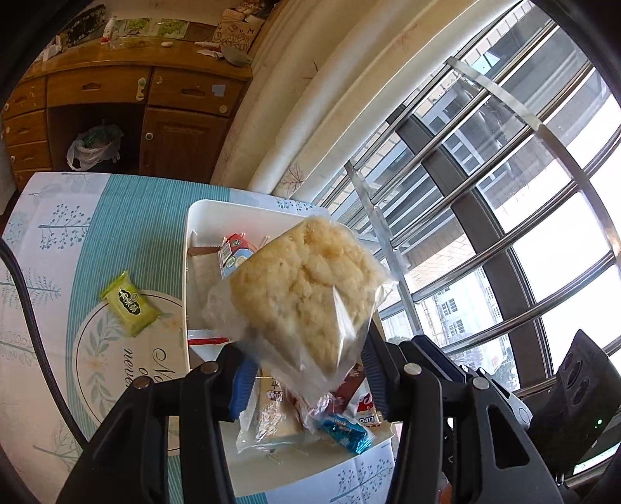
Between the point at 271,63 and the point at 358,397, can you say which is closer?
the point at 358,397

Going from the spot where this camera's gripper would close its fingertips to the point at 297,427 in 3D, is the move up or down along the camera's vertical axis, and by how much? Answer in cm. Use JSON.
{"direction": "down", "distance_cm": 14.6}

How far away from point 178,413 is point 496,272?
0.415 meters

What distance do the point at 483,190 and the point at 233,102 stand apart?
80.5cm

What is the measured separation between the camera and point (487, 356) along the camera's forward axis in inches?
11.20

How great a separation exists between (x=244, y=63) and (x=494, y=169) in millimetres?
901

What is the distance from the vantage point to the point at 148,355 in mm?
219

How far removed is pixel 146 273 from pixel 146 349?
3.97 inches

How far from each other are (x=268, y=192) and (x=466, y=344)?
1.504 feet

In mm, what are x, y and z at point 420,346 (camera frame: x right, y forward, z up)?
(82, 154, -61)

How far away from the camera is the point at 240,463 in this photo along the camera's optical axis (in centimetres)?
19.8

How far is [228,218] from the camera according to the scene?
29.6cm

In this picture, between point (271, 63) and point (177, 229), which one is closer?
point (177, 229)

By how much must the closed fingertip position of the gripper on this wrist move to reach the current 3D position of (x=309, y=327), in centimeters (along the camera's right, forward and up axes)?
(0.1, -4.4, 1.1)

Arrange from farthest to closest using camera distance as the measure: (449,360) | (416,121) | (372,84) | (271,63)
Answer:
1. (271,63)
2. (416,121)
3. (372,84)
4. (449,360)

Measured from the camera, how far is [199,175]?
3.003 feet

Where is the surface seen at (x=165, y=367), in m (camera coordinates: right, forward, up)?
(-0.168, 0.224, -0.122)

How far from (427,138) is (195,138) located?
80.1 centimetres

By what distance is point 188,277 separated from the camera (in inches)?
11.32

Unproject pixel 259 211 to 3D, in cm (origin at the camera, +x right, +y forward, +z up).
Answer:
(-6.4, 29.9, 6.8)

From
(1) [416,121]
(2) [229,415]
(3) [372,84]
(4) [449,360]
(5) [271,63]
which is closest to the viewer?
(2) [229,415]

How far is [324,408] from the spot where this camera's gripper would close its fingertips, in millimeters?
157

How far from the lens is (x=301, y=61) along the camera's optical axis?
27.4cm

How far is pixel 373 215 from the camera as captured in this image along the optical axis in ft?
1.669

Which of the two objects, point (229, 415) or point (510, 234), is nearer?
point (229, 415)

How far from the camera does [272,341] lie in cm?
8.4

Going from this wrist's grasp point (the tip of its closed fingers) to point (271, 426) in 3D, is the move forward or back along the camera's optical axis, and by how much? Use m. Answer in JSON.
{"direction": "forward", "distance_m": 0.057}
